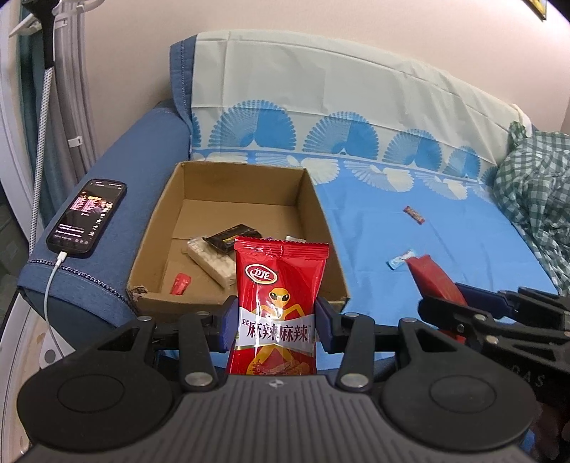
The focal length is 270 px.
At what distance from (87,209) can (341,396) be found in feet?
1.322

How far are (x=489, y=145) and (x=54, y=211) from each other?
1824 millimetres

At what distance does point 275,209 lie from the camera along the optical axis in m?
0.612

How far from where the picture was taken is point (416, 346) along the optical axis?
0.235ft

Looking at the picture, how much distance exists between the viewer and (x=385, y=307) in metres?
0.471

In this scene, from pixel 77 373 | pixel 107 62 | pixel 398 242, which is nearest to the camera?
pixel 77 373

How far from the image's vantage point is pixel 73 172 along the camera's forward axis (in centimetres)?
71.7

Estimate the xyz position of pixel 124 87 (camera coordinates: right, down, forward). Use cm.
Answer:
(-59.7, -58.3, 77.6)

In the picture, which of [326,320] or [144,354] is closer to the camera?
[144,354]

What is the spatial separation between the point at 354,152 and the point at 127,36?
0.958 meters

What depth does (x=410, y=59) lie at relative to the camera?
708 mm

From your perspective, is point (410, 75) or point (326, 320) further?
point (410, 75)

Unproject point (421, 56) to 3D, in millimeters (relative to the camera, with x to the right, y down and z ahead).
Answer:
(572, -730, 758)

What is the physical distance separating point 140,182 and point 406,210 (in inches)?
27.66

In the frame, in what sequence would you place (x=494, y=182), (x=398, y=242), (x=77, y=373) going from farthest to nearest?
(x=494, y=182), (x=398, y=242), (x=77, y=373)

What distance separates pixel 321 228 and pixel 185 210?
1.006ft

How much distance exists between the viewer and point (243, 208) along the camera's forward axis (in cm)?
60.0

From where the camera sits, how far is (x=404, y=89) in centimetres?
74.9

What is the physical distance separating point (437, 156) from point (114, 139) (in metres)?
1.333

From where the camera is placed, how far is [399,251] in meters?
0.600

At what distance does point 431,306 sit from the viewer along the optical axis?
152mm

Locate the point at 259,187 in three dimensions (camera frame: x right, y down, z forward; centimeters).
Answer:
(-4.2, -11.4, 59.0)

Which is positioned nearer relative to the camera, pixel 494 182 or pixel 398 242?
pixel 398 242
